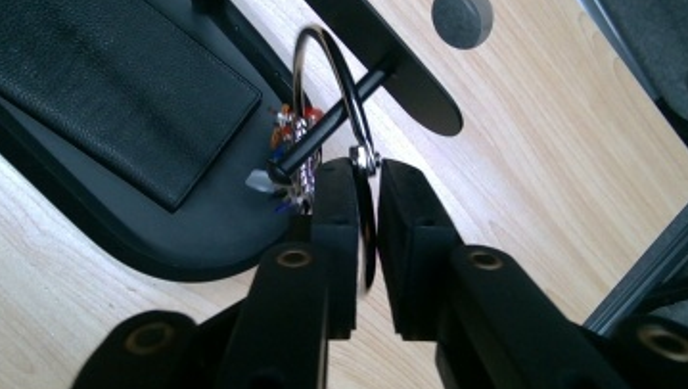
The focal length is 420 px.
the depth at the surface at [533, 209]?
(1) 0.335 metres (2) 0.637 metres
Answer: 1
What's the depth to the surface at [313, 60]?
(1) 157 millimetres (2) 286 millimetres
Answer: 2
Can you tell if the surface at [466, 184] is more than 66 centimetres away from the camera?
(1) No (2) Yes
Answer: 1
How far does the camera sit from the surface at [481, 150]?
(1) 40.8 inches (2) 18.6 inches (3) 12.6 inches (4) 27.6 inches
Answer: 3
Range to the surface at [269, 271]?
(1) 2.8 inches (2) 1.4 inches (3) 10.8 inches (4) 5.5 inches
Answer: 1
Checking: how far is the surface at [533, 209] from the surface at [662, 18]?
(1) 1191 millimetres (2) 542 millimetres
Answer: 1
